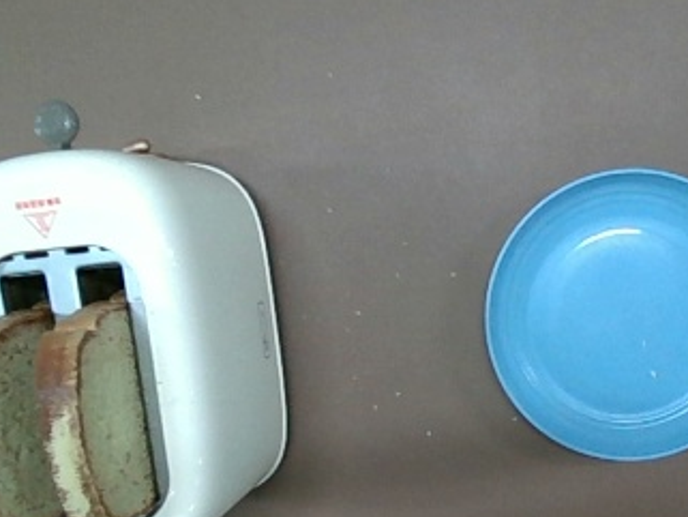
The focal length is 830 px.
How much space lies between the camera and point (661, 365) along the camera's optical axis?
0.55 m

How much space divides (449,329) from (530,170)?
125mm

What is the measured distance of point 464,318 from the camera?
0.58 meters

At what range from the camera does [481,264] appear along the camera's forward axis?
58.0cm

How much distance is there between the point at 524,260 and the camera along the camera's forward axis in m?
0.56

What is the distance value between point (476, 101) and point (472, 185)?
0.187 feet

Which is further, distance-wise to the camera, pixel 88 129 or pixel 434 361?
pixel 88 129

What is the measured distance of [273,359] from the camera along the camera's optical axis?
22.93 inches

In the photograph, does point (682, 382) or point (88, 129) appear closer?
point (682, 382)

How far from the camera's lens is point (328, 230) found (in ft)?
1.97

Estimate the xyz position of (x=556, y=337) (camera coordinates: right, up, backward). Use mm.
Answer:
(147, -55, -563)

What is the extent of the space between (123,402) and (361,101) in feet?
0.89

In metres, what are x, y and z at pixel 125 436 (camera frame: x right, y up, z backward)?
(-0.108, -0.090, -0.433)

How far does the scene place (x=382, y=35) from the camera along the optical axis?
59.1 centimetres

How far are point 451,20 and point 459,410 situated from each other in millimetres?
271

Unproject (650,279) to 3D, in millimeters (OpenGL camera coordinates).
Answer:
(210, -14, -550)

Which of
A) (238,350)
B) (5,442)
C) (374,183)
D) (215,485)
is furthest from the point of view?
(374,183)

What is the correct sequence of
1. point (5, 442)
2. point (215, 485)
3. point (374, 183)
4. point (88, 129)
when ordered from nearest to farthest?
point (5, 442) → point (215, 485) → point (374, 183) → point (88, 129)

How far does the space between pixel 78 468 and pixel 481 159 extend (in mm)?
331

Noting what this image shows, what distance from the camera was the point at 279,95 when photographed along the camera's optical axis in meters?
0.61

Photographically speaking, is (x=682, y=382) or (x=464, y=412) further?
(x=464, y=412)

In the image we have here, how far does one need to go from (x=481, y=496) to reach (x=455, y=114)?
271mm

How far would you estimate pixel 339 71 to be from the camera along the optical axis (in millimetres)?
597
